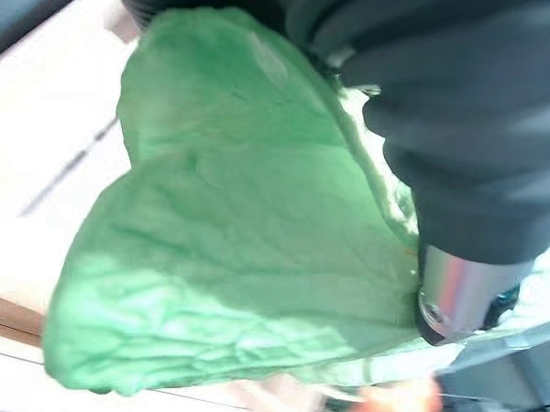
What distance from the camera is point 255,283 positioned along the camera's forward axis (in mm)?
82

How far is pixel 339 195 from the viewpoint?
0.082 metres

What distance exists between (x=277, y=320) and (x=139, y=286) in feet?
0.135

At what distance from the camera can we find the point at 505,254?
0.058 metres

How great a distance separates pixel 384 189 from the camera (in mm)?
83

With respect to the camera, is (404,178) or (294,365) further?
(294,365)

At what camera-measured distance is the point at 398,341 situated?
0.092 metres

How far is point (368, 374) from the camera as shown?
0.132m

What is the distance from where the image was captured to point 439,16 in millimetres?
40

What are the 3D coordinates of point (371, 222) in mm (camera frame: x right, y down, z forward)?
(28, 5, 83)

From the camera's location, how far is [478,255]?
6.0 centimetres

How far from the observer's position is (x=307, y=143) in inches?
3.18

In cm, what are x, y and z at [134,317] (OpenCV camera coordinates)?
(-3.9, 3.1, 8.1)

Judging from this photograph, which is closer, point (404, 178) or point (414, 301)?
point (404, 178)

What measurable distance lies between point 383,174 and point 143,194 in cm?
6.6

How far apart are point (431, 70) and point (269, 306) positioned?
70 mm

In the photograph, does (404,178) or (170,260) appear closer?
(404,178)

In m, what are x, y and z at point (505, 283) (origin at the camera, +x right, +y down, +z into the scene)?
(0.053, 0.018, 0.063)

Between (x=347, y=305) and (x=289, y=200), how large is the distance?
0.039m

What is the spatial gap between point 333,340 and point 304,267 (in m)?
0.027

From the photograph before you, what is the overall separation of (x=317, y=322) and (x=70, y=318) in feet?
0.225
